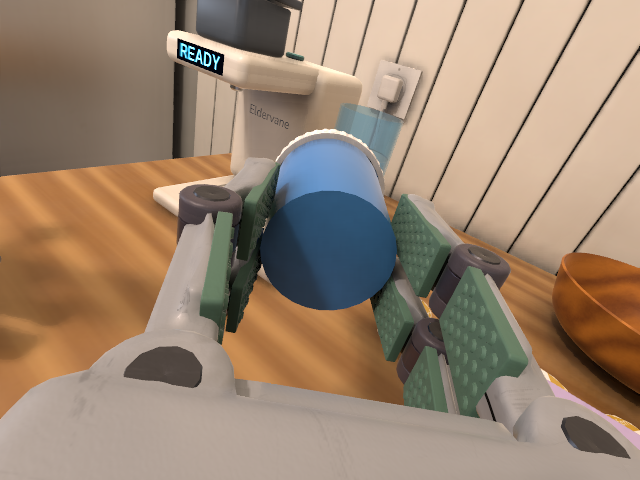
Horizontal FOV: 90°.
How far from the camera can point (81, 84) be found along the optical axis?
76.2 cm

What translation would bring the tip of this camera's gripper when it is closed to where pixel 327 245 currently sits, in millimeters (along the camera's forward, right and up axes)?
(-8, 0, 2)

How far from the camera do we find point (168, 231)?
374mm

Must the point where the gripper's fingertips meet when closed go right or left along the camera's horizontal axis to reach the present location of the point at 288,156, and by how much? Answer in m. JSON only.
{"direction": "left", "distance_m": 0.021}

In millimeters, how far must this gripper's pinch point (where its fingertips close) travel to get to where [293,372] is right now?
163

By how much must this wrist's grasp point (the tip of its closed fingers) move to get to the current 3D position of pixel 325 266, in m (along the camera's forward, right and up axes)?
(-0.004, -0.001, -0.006)

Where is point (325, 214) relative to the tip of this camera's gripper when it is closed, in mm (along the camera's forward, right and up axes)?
(-13, -1, 13)

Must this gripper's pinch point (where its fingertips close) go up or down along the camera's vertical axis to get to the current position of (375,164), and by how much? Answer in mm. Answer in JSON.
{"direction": "up", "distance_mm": 47}

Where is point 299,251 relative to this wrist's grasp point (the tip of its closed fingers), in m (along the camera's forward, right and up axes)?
(-0.007, -0.011, -0.001)

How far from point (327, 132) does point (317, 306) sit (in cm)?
9.8

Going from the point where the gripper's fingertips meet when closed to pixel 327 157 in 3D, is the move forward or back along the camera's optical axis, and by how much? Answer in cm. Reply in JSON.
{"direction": "forward", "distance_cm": 1.9}

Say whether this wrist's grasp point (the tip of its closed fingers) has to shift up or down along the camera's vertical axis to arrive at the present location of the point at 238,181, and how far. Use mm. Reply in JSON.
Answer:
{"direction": "up", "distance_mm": 22}

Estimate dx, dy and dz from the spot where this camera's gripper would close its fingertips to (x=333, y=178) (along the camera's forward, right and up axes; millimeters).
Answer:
(-6, 2, 27)

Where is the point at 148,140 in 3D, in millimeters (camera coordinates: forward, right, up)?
(955, -508, 295)

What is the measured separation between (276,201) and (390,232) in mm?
46

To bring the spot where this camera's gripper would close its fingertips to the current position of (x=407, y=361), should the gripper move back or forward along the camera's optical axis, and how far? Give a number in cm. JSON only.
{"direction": "back", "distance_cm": 2.0}

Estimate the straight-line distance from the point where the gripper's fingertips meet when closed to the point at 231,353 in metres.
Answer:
0.170

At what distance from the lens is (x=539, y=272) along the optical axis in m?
0.532

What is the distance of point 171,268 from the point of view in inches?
2.49

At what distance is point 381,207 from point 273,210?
4.1 centimetres
